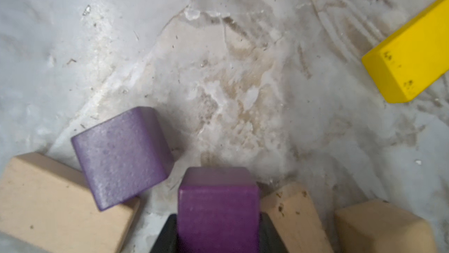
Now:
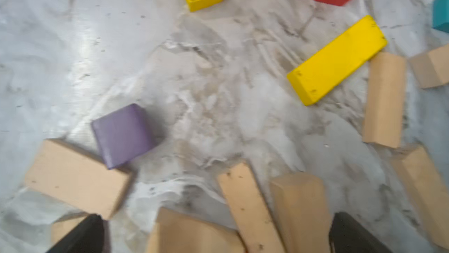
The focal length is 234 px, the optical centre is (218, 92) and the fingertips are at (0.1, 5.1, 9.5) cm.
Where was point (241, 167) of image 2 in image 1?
[299, 199]
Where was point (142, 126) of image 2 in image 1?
[151, 142]
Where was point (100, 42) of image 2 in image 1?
[90, 12]
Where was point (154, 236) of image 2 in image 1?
out of view
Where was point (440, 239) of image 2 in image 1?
out of view
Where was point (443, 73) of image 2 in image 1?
out of view
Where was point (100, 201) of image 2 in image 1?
[93, 250]
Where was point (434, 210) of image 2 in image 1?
out of view
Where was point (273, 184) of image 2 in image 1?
[344, 221]
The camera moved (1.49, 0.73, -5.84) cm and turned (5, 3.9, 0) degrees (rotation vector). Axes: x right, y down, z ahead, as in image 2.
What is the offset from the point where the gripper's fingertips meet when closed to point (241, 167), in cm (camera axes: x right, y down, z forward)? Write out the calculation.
In image 1: (299, 199)
Lens distortion: small
With the camera's turn undone = (299, 199) rotated by (-5, -3.9, 0) degrees = (285, 222)
Shift in y = 222 - 167 = 55 px
Pixels from centre = 222 - 92 = 130 px
Depth = (focal length * move down - pixels from centre * move ahead) / shift = (234 * 0.73 - 130 * (-5.84)) / 55 = (170.82 - (-759.2)) / 55 = 930.02 / 55 = 16.9 cm
Right of the camera ~ 1.6 cm
Down from the camera ~ 5.0 cm
From the fingertips = (right, down, depth) - fingertips = (1.6, 5.0, 16.9) - (0.1, 5.1, 9.5) = (1.5, -0.1, 7.4) cm
Between the fingers? no
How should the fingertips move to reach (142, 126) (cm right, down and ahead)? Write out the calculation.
In image 1: (151, 142)
Lens distortion: small
With the camera's turn undone = (151, 142) rotated by (-5, -3.9, 0) degrees = (132, 165)
Shift in y = 165 - 126 = 39 px
Pixels from centre = 165 - 92 = 73 px
Depth = (focal length * move down - pixels from centre * move ahead) / shift = (234 * 0.73 - 73 * (-5.84)) / 39 = (170.82 - (-426.32)) / 39 = 597.14 / 39 = 15.3 cm
Right of the camera = (x - centre x) * depth / focal length = (142 - 218) * 15.3 / 234 = -5.0 cm
Down from the camera = (y - centre y) * depth / focal length = (126 - 92) * 15.3 / 234 = 2.2 cm
From the fingertips = (right, down, depth) - fingertips = (-5.0, 2.2, 15.3) - (0.1, 5.1, 9.5) = (-5.1, -2.9, 5.8) cm
Between the fingers? no
